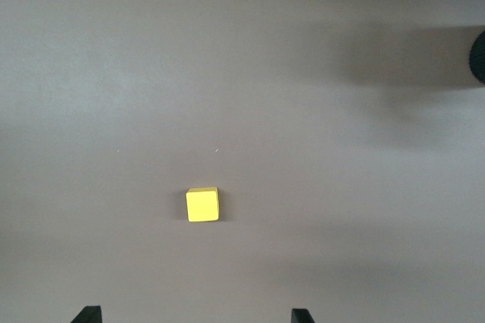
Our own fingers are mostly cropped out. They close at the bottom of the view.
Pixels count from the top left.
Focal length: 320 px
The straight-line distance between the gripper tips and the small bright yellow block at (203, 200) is 36.1 cm.
